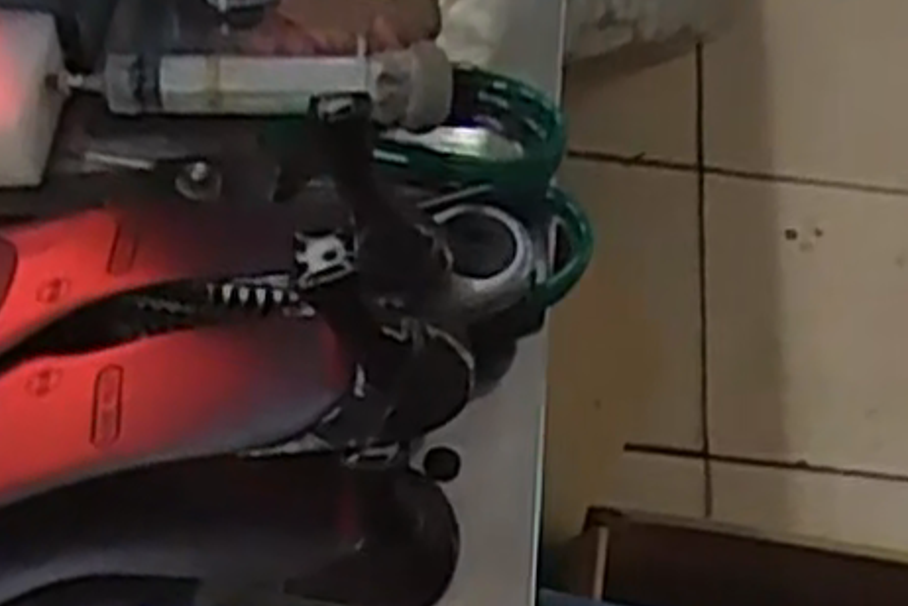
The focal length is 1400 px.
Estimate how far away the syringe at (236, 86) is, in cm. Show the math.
Endpoints: (68, 86), (453, 86)
Physical size: about 12.0 cm
Apparent size = 453 - 68 = 385 px
Distance from the camera = focal length * physical size / apparent size = 1400 * 12.0 / 385 = 43.6 cm
